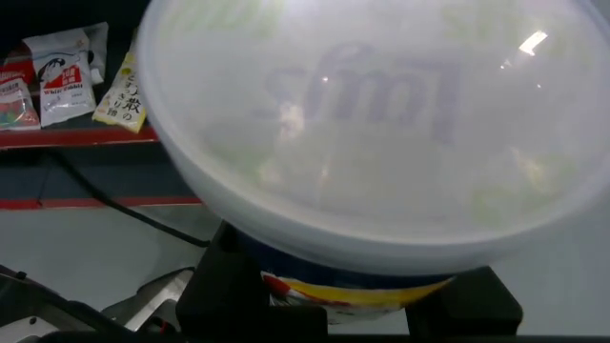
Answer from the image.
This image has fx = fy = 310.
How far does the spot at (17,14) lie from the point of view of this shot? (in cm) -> ~79.4 cm
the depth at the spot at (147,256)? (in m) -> ~1.082 m
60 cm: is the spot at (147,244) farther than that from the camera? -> yes
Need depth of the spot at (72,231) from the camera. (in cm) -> ~113.5 cm
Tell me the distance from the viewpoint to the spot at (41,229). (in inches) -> ~45.3 in
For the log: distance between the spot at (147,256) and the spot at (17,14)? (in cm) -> ~77.0 cm
